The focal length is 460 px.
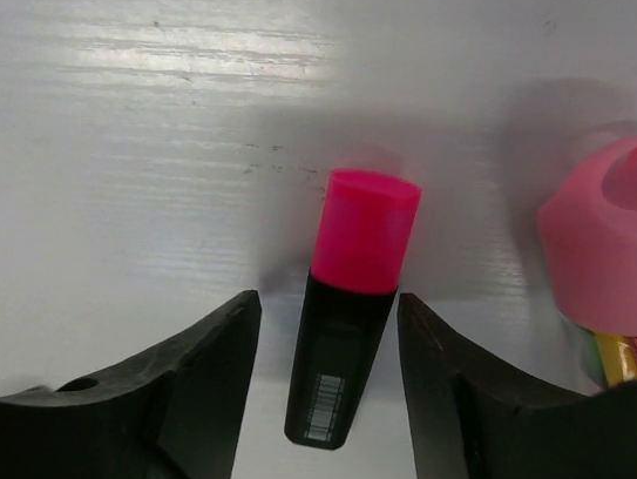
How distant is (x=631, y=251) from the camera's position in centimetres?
10.0

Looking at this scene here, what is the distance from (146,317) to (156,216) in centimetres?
3.9

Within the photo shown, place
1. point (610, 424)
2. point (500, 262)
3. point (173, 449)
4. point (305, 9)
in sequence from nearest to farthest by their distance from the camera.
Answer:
point (610, 424) → point (173, 449) → point (305, 9) → point (500, 262)

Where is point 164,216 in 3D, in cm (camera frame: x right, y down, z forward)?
(-4.8, -0.7, 14.7)

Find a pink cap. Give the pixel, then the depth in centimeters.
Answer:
[351,283], 13.3 centimeters

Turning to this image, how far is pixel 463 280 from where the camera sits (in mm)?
147

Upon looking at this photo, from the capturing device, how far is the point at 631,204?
0.101 metres

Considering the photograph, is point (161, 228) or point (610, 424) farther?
point (161, 228)

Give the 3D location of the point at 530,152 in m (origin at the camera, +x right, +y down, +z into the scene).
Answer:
(0.061, -0.025, 0.129)

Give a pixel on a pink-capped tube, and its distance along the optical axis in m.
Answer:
[630, 241], 0.100 m

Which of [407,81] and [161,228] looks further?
[161,228]

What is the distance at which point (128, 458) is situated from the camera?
0.063 m

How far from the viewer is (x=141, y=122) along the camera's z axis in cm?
13.6

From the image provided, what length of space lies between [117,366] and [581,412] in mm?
80

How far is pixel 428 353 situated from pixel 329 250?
4.8 centimetres

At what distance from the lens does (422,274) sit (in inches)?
5.80

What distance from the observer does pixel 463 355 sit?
0.298 feet

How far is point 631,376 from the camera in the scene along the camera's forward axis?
114 millimetres

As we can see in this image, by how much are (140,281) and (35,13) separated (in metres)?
0.082
